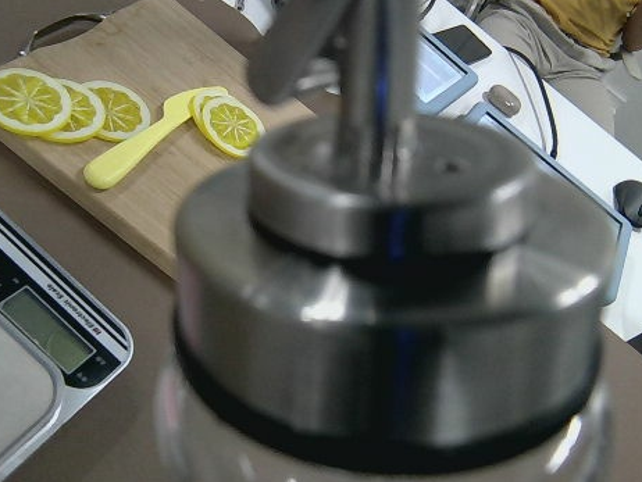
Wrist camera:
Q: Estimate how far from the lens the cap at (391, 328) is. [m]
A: 0.215 m.
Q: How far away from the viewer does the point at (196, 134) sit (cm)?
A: Maybe 49.8 cm.
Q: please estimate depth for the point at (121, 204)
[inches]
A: Somewhere near 16.7 in.
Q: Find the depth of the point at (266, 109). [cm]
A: Estimated at 55.7 cm.
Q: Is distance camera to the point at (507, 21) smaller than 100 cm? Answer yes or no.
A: no
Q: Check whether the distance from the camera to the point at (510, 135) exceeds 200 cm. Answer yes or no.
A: no
